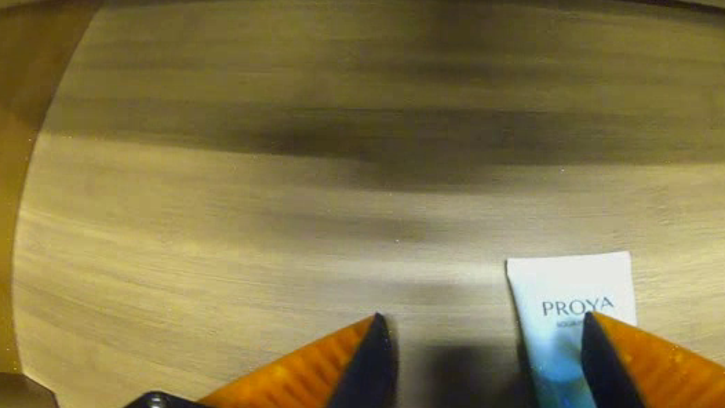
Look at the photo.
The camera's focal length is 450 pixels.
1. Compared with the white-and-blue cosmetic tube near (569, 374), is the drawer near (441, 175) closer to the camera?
no
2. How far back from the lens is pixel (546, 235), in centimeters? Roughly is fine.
16
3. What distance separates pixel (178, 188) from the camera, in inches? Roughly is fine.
8
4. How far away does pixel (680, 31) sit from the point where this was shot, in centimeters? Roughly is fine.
18
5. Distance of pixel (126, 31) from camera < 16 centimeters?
no
